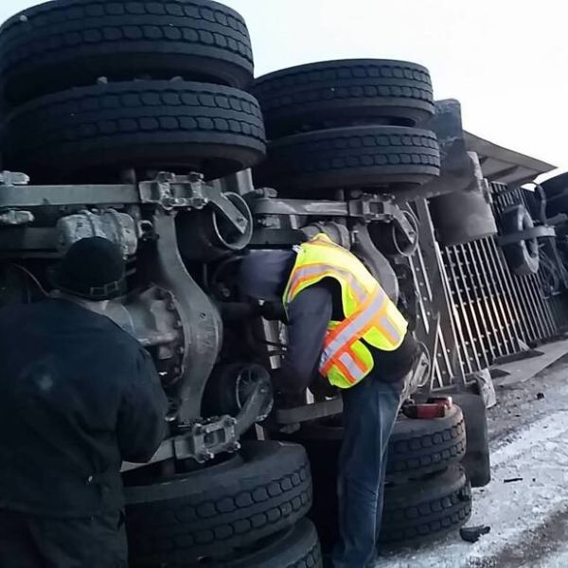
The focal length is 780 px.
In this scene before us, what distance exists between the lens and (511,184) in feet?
30.8

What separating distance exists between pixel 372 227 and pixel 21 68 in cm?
185

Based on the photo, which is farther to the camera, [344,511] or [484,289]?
[484,289]

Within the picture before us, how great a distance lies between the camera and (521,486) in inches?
163

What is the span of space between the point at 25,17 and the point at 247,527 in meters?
1.92

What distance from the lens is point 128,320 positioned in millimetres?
2650

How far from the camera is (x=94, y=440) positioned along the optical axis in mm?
2100

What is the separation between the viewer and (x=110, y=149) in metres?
2.62

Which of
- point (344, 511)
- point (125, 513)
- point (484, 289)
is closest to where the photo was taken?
point (125, 513)

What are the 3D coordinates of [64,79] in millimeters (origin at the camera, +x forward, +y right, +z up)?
(2750, -771, 718)

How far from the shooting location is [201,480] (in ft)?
8.79

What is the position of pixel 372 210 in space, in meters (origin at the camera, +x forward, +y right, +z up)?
(3.70, 0.42, 0.35)

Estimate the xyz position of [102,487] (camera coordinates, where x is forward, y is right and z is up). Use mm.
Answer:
(2166, -502, -563)

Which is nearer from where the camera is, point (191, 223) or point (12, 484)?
point (12, 484)

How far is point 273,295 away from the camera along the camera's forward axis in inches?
121

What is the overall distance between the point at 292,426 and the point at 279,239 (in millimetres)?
859

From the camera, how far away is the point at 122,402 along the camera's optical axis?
2133mm

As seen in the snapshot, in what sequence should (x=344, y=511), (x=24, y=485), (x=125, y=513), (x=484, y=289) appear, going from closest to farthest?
(x=24, y=485) → (x=125, y=513) → (x=344, y=511) → (x=484, y=289)

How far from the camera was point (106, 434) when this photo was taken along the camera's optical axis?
2139 mm

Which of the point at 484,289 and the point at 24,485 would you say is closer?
the point at 24,485

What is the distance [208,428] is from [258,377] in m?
0.39

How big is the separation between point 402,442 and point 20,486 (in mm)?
1816

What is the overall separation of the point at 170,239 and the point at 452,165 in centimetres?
225
